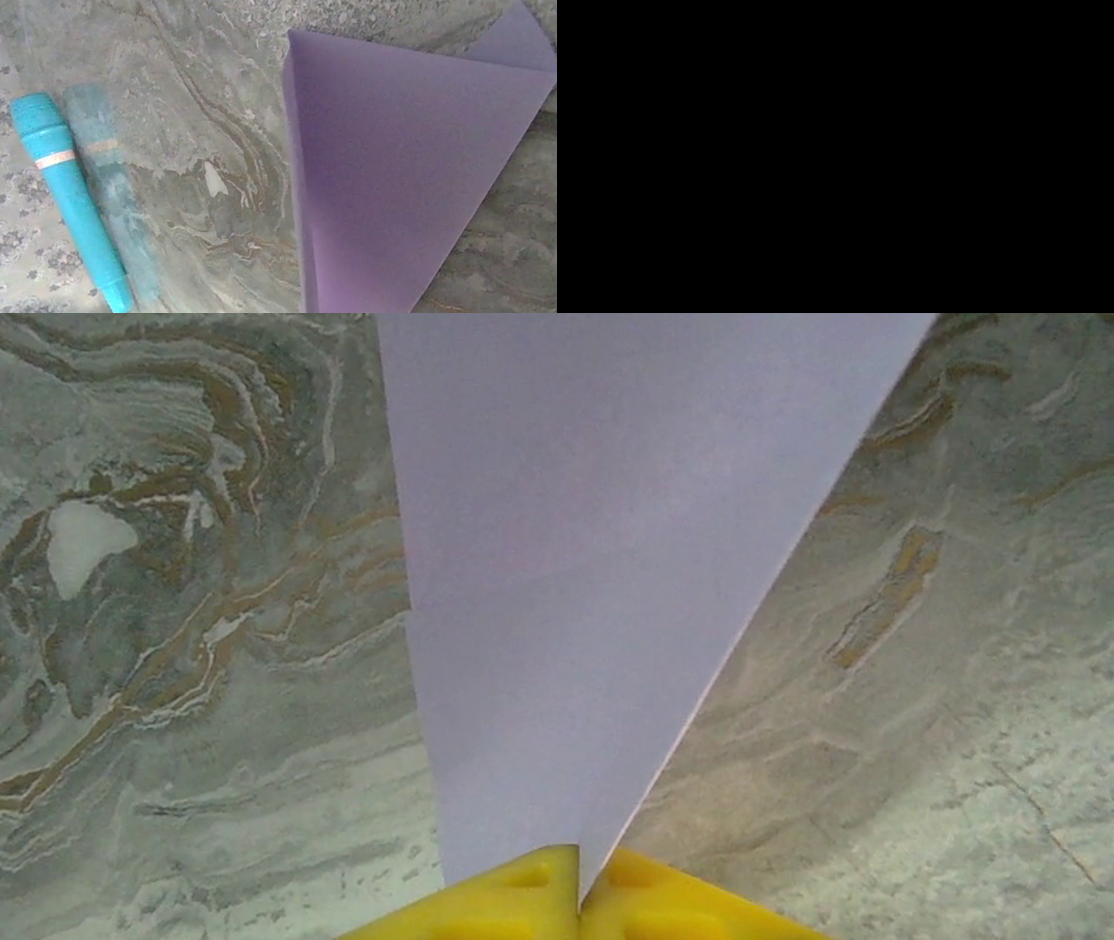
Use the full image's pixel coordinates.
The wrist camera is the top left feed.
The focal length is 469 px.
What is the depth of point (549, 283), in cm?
9.8
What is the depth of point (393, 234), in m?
0.12
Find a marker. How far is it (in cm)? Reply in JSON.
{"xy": [72, 201], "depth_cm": 45.8}
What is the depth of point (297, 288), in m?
0.19
